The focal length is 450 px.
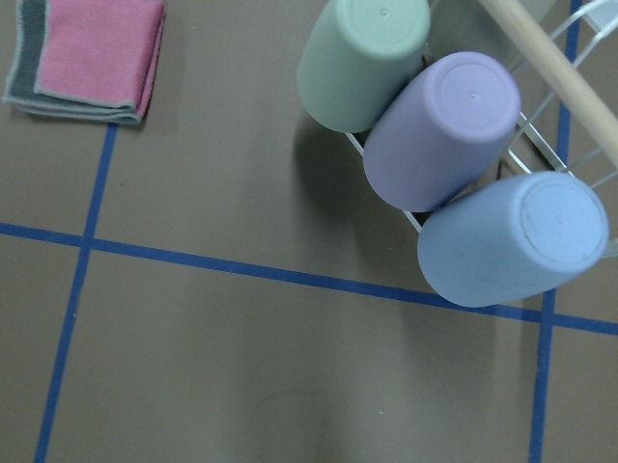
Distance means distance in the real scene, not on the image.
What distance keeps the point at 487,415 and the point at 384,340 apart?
10.0 cm

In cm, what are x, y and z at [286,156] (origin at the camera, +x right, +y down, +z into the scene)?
(-2.1, -6.6, 39.9)

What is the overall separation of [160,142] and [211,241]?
10.5cm

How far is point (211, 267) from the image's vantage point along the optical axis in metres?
0.389

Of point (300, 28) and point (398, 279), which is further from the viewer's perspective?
point (300, 28)

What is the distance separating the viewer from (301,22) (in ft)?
1.367

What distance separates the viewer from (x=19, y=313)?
0.394m

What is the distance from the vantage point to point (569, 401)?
1.175 feet

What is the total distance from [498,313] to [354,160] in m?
0.178

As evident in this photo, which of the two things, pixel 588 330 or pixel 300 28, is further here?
pixel 300 28

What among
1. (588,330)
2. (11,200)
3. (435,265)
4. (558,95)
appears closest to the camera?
(558,95)

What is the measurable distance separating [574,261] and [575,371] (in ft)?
0.644

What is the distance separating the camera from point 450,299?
0.310 m

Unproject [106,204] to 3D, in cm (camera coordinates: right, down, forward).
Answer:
(-18.3, -2.3, 40.3)

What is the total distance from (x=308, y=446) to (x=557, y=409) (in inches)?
8.01

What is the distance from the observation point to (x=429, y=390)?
365 millimetres

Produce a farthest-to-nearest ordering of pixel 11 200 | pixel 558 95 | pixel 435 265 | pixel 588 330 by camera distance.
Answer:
pixel 11 200 > pixel 588 330 > pixel 435 265 > pixel 558 95

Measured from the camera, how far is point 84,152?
41.1 cm

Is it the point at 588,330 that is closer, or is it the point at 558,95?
the point at 558,95

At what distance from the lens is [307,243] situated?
38.8cm

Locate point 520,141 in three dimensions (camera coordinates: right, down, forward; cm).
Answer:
(18.5, -7.8, 38.9)

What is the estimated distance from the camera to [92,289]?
0.393 meters

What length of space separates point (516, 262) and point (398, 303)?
0.160m
